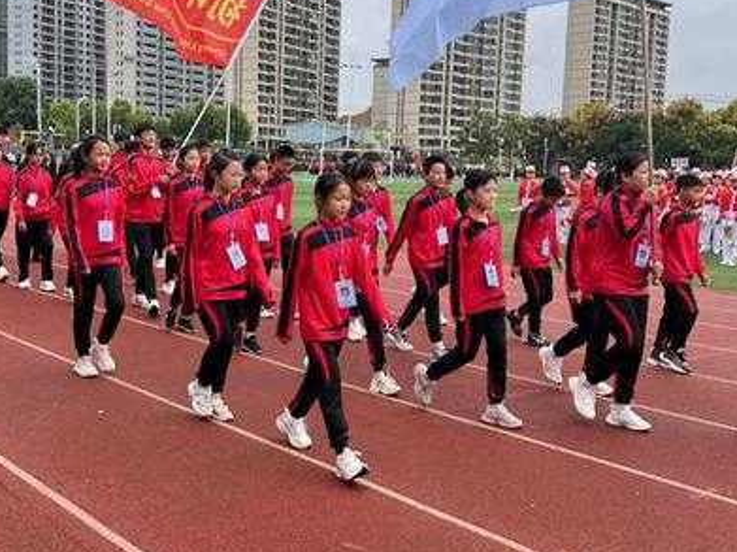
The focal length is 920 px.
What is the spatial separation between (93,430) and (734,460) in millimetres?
3789

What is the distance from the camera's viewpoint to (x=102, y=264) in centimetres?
695

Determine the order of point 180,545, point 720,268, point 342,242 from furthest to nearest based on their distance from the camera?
1. point 720,268
2. point 342,242
3. point 180,545

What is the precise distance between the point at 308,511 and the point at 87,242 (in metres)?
3.34

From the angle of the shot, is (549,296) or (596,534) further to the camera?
(549,296)

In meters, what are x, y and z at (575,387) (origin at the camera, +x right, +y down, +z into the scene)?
(1.40, 0.75, 6.38)

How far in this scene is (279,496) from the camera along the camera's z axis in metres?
4.63

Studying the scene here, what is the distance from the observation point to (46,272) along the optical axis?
36.8 feet

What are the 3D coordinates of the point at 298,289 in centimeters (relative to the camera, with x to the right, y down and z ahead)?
(-39, 7, 516)

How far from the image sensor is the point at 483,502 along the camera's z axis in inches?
184

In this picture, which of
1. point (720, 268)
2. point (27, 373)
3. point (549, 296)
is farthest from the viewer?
point (720, 268)

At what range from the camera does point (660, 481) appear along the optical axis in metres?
5.12

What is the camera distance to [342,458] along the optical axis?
4.81 m

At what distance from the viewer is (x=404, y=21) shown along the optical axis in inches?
278

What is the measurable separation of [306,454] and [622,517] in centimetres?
174

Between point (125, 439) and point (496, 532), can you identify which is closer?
point (496, 532)

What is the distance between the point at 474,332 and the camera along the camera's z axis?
6070 mm

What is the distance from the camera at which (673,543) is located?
14.0 feet

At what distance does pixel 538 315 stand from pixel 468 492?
14.0ft

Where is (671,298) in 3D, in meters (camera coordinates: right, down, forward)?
(2.54, 0.18, 7.93)

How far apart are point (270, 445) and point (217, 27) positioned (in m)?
5.68

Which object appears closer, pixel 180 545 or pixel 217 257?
pixel 180 545

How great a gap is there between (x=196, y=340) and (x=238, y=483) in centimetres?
376
